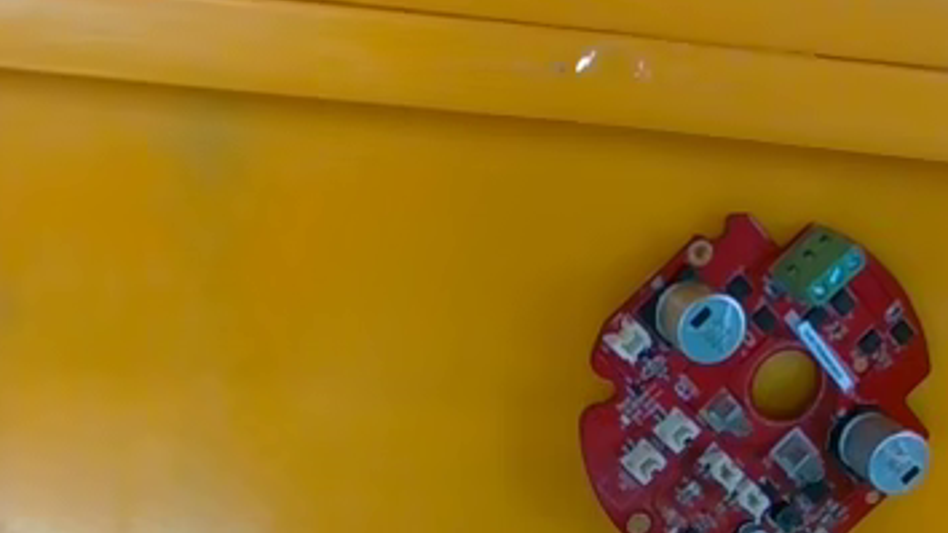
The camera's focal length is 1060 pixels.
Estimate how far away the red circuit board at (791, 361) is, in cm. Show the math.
Physical size ≈ 9.0 cm
Edges: (622, 531), (885, 268)
Apparent size = √((885 − 622)² + (531 − 268)²) = 372 px
Depth = focal length × physical size / apparent size = 1060 × 9.0 / 372 = 25.6 cm
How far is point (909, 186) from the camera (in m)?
0.249
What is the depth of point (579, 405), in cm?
26.6
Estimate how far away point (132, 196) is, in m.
0.241
